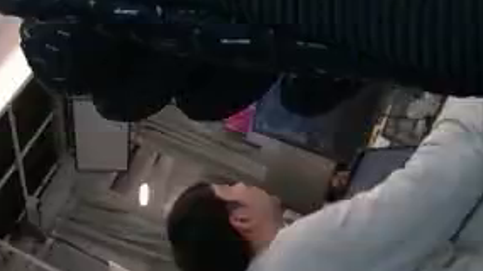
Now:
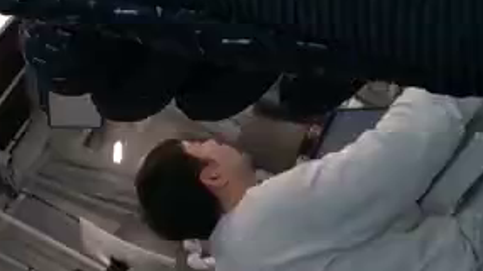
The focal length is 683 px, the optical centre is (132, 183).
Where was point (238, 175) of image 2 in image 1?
[267, 217]
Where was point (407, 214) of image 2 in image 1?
[441, 252]
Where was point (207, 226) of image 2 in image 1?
[238, 268]
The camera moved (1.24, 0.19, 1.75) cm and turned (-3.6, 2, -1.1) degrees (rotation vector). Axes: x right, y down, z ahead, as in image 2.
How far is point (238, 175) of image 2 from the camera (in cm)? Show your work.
Same point in image 1: (267, 217)
Lens distortion: small
With the camera's turn undone = (267, 217) rotated by (3.6, -2, 1.1) degrees = (242, 176)
Disparity in x = 242 - 238 = 4 px, too small to triangulate
Depth: about 113.3 cm
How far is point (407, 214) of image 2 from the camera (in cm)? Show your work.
Same point in image 1: (441, 252)
Lens distortion: small
With the camera's turn undone = (441, 252) rotated by (3.6, -2, 1.1) degrees = (410, 214)
Disparity in x = 410 - 407 = 3 px, too small to triangulate
Depth: about 105.2 cm
